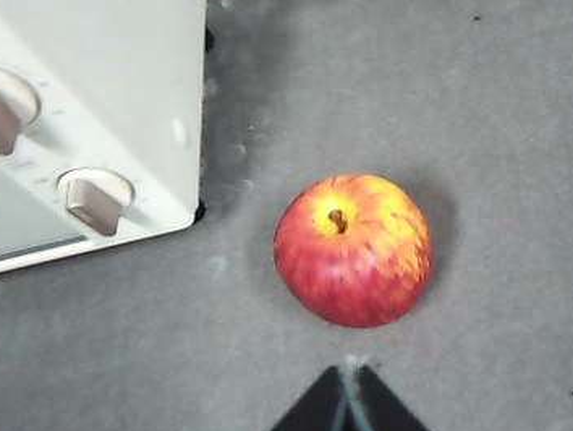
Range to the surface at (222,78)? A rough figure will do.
518 millimeters.
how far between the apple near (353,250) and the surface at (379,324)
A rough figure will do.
51 millimeters.
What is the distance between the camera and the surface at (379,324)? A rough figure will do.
362 millimeters.
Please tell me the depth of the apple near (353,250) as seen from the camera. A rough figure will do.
333 millimeters.
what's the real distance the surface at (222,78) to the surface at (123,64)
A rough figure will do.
149 millimeters.
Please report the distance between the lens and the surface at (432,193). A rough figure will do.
409 millimeters.
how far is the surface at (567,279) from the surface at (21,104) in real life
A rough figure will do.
267 millimeters.
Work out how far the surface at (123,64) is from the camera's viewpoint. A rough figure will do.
375 millimeters.
